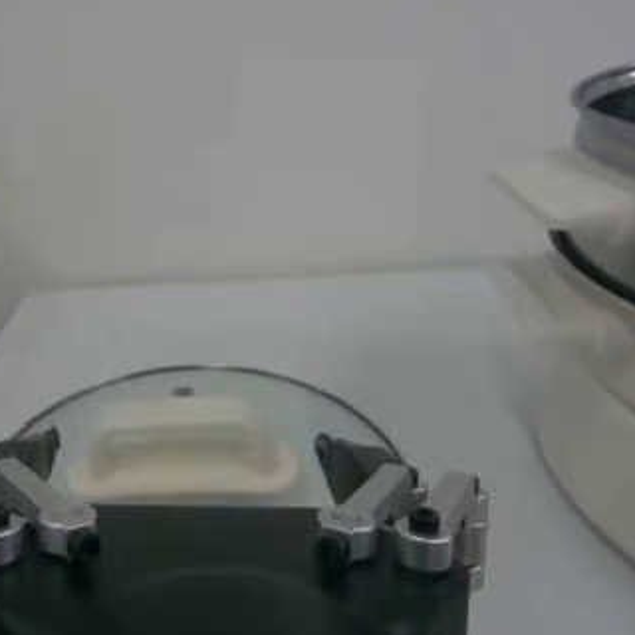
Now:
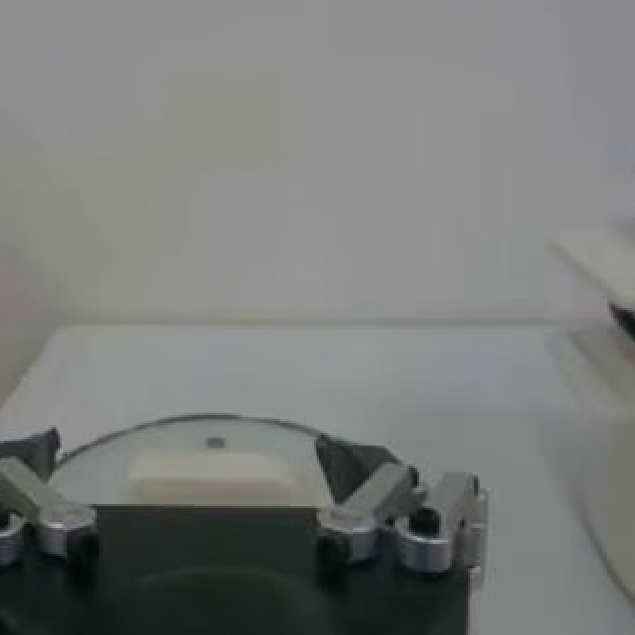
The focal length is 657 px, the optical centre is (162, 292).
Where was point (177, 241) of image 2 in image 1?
[140, 200]
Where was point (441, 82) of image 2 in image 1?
[392, 27]
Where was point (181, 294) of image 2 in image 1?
[147, 253]
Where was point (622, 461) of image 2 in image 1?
[565, 381]
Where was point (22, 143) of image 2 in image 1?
out of view
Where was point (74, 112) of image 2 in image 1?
[29, 74]
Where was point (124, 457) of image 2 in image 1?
[94, 412]
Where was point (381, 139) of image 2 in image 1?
[336, 88]
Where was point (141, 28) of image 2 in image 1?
out of view
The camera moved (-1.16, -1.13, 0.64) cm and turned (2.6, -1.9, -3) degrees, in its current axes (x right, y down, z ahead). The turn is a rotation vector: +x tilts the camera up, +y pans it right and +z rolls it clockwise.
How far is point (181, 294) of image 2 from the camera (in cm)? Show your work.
Match in image 1: (147, 253)
Lens distortion: small
With the camera's turn undone = (147, 253) rotated by (-2.6, 1.9, 3) degrees = (170, 283)
Shift in x = 170 - 181 = -11 px
Pixels from centre = 170 - 162 = 8 px
Depth = (focal length * move right - pixels from centre * move ahead) / shift = (657 * (-1.16) - 8 * 0.64) / (-11) = (-762.12 - 5.12) / (-11) = -767.24 / (-11) = 69.7 cm
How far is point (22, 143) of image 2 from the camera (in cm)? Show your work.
Match in image 1: out of view, so can't triangulate
Estimated depth ≈ 66.2 cm
